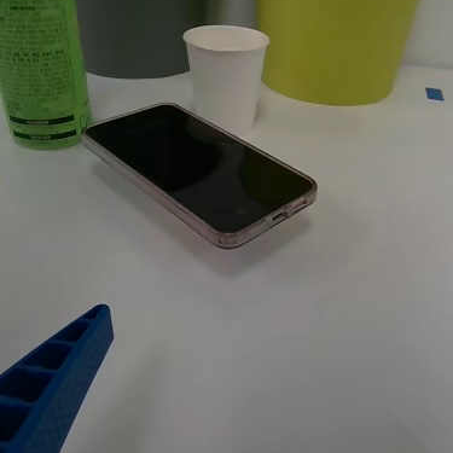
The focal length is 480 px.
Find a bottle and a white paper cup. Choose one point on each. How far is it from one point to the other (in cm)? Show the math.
Bottle: at (42, 80), depth: about 34.6 cm
White paper cup: at (226, 71), depth: about 38.3 cm
Offset in the image plane: about 13.1 cm
Depth offset = 38.3 - 34.6 = 3.7 cm
Distance = sqrt(offset in the image plane^2 + depth offset^2) = sqrt(13.1^2 + 3.7^2) = 13.6 cm
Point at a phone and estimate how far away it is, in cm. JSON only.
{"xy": [226, 190], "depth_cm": 28.2}
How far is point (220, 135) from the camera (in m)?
0.34
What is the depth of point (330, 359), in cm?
23.3
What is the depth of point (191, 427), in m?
0.20
